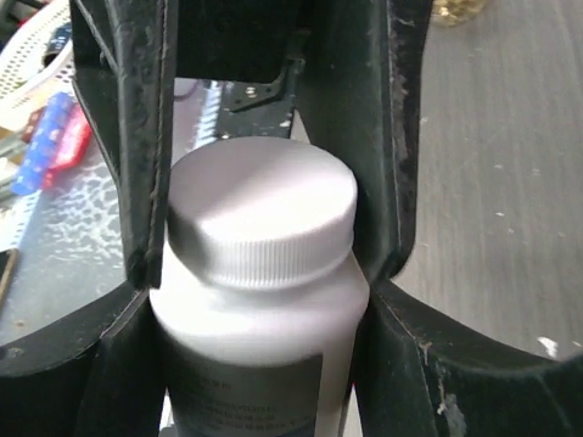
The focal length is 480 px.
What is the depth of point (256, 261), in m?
0.081
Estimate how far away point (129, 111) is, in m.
0.082
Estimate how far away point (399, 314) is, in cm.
9.5
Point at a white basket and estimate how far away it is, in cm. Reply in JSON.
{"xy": [5, 104], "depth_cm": 77.3}
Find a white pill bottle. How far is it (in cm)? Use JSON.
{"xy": [259, 301], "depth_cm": 8.6}
